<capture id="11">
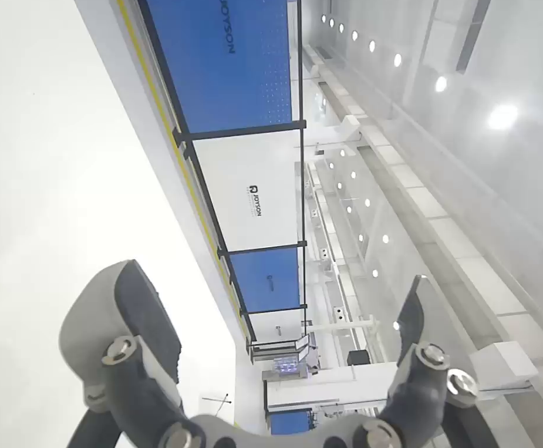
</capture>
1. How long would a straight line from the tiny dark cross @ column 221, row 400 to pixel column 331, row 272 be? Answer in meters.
6.34
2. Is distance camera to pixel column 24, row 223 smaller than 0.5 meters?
Yes
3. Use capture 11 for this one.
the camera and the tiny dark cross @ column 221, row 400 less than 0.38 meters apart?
No
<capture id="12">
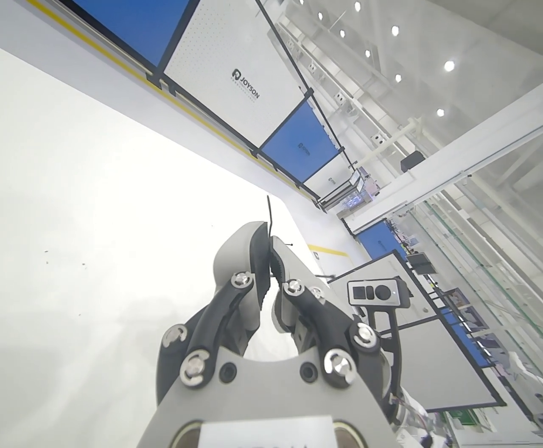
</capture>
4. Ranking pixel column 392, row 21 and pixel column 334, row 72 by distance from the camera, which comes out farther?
pixel column 334, row 72
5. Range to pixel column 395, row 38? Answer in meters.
3.87
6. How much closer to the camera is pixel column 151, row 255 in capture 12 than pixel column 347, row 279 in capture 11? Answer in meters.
6.39
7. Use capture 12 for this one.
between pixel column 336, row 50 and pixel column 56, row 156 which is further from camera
pixel column 336, row 50
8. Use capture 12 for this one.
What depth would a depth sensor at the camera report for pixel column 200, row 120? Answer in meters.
1.99
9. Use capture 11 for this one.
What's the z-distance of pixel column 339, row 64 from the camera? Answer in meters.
8.77
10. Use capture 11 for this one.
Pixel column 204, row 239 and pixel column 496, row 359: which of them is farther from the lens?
pixel column 496, row 359
